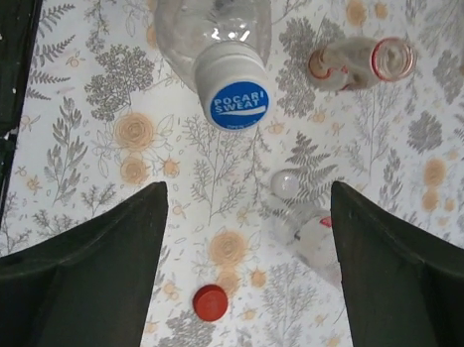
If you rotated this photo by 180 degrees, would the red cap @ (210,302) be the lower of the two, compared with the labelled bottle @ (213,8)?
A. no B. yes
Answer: A
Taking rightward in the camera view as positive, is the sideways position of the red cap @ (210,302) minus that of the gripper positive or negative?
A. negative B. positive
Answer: A
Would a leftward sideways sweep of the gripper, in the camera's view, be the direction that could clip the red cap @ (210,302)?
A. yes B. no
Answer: A
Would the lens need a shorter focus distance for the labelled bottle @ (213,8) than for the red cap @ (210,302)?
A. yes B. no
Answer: A
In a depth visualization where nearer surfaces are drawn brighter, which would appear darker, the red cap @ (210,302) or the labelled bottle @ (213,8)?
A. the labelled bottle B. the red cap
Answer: B
